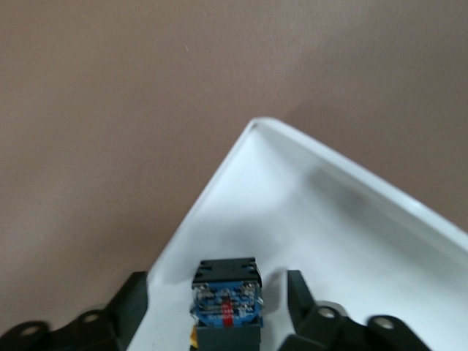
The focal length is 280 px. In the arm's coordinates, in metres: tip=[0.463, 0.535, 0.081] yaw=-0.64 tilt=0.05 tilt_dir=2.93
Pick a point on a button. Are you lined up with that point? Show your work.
Button: pixel (227, 300)
Going straight down, the gripper lands at: (217, 279)
Gap right in the picture ≈ 0.007 m
Gap up in the picture ≈ -0.003 m
Picture right, in the arm's axes = (cos(yaw), sin(yaw)) = (cos(-0.64), sin(-0.64)) = (0.802, -0.597)
Picture up, in the arm's axes = (-sin(yaw), cos(yaw)) = (0.597, 0.802)
Move = gap right * picture right + gap up * picture up = 0.007 * (0.802, -0.597) + (-0.003) * (0.597, 0.802) = (0.004, -0.007) m
Goal = tip + move = (0.463, 0.535) + (0.004, -0.007) = (0.467, 0.528) m
Distance to move = sqrt(0.004^2 + (-0.007)^2) = 0.008 m
Lined up (within 0.02 m)? 0.008 < 0.02, so yes
